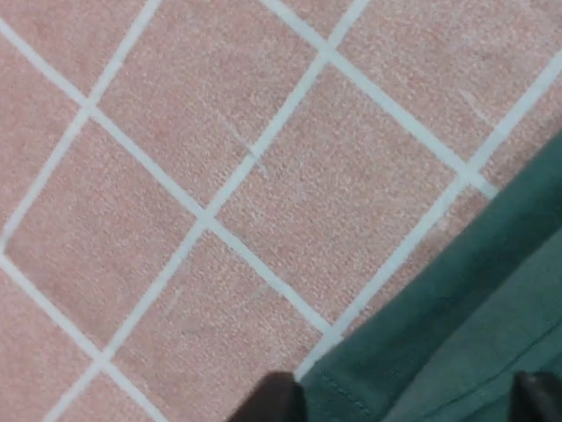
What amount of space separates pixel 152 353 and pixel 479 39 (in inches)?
4.25

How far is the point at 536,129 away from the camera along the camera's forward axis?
158mm

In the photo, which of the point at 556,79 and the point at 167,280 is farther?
the point at 167,280

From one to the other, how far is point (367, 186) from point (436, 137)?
0.061ft

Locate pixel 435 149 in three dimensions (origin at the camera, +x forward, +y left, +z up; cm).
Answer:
(16.7, -3.2, 1.3)

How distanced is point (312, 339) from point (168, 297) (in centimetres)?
3.8

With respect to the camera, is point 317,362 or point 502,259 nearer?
point 502,259

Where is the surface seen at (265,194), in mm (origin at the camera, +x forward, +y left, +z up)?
(186, 3, 4)

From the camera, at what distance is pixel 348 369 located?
0.583ft

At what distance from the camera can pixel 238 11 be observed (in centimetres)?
18.4

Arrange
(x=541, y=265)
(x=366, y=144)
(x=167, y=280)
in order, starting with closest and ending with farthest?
(x=541, y=265) → (x=366, y=144) → (x=167, y=280)

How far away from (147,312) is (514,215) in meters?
0.094

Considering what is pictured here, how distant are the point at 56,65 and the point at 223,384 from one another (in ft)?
0.284

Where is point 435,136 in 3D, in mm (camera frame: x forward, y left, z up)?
(167, -32, 16)

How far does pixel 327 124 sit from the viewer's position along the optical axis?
6.99 inches

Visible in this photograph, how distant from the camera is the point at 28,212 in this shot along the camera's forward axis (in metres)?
0.216

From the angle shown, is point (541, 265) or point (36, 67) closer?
point (541, 265)

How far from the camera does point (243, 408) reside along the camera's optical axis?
0.335 feet

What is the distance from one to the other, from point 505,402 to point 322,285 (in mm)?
49

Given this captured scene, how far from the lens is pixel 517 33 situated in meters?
0.157

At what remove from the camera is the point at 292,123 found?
0.181m

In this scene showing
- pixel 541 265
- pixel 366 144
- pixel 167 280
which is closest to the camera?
pixel 541 265

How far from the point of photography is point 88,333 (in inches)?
8.34
